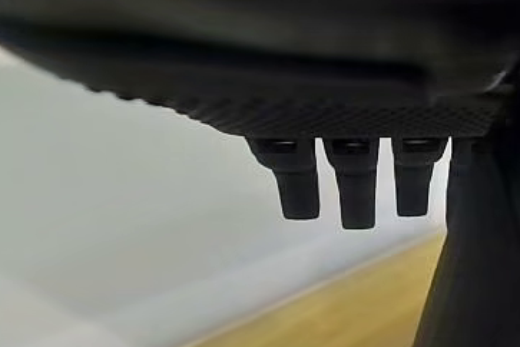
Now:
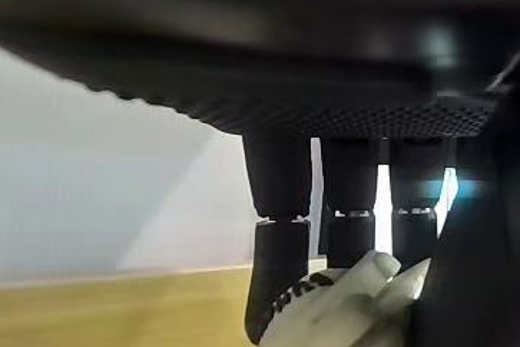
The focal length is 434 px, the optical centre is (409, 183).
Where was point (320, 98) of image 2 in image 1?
on the gripper
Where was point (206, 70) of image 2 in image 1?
on the gripper
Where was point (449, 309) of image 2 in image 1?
on the gripper
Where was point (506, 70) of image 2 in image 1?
on the gripper
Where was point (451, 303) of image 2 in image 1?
on the gripper
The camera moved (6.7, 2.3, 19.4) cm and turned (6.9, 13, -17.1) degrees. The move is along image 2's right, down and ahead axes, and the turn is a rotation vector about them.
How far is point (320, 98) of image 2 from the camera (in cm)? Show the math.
In image 1: it moves with the camera, so can't triangulate
Estimated depth ≈ 6.7 cm
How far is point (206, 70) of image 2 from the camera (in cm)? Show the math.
In image 1: it moves with the camera, so can't triangulate
Estimated depth ≈ 6.0 cm
